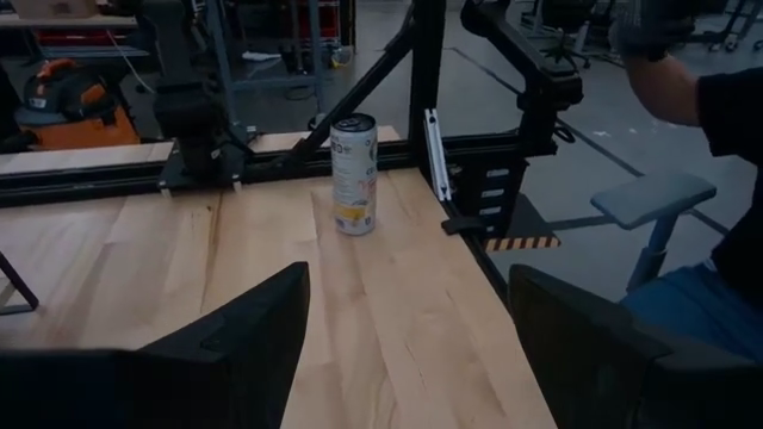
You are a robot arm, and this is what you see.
Width of the can greater than 90mm?
[A] No
[B] Yes
A
I need the length of the can.
[A] 160mm
[B] 249mm
[C] 103mm
A
Looking at this photo, what's the depth of the can?
[A] 452mm
[B] 886mm
A
